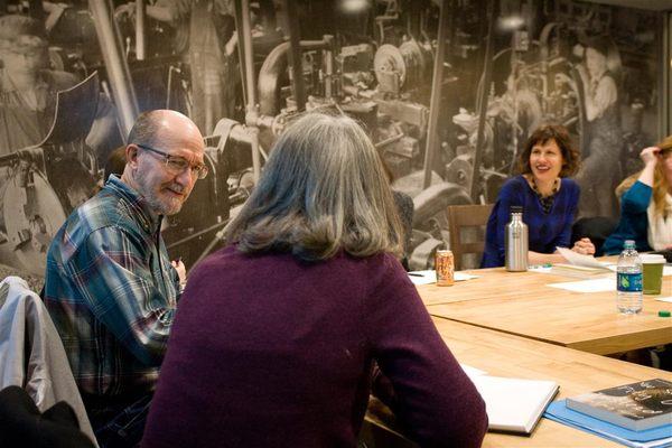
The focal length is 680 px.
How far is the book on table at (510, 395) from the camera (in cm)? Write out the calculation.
Opposite edges: (462, 368), (558, 385)
Physical size ≈ 17.8 cm
Size in pixels = √((558 − 462)² + (385 − 368)²) = 97 px
Distance from the camera = focal length × physical size ÷ size in pixels = 680 × 17.8 ÷ 97 = 124.8 cm
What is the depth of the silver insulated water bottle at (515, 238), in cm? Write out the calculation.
Opposite edges: (517, 206), (516, 272)
Physical size ≈ 29.3 cm
Size in pixels = √((517 − 516)² + (272 − 206)²) = 66 px
Distance from the camera = focal length × physical size ÷ size in pixels = 680 × 29.3 ÷ 66 = 301.9 cm
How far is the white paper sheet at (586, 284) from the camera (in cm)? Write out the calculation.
Opposite edges: (549, 286), (615, 278)
Physical size ≈ 25.2 cm
Size in pixels = √((615 − 549)² + (286 − 278)²) = 66 px
Distance from the camera = focal length × physical size ÷ size in pixels = 680 × 25.2 ÷ 66 = 259.6 cm
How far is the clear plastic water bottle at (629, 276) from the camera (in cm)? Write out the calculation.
Opposite edges: (629, 240), (629, 314)
Physical size ≈ 22.4 cm
Size in pixels = 314 − 240 = 74 px
Distance from the camera = focal length × physical size ÷ size in pixels = 680 × 22.4 ÷ 74 = 205.8 cm
